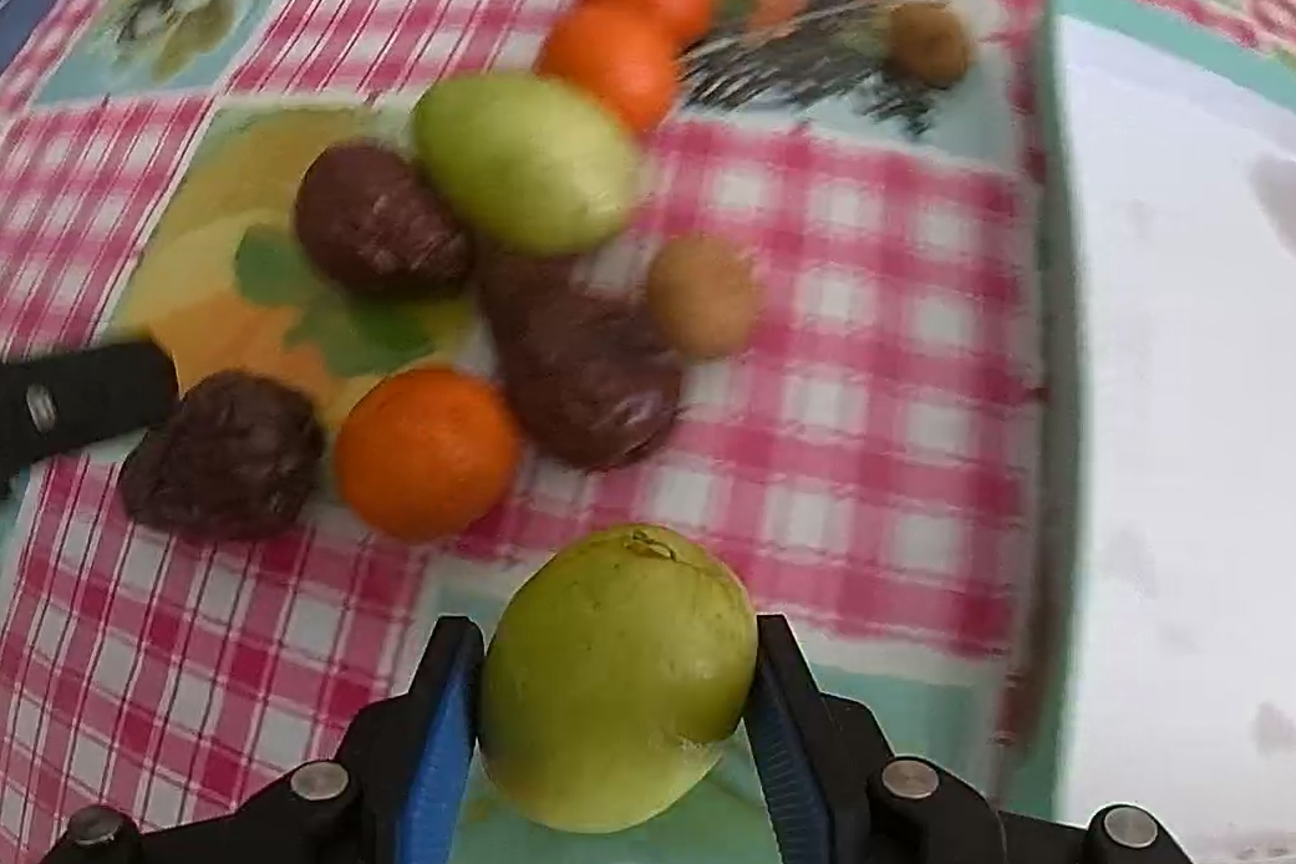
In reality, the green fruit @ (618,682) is 4 centimeters wide.
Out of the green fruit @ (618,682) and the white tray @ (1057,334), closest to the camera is the green fruit.
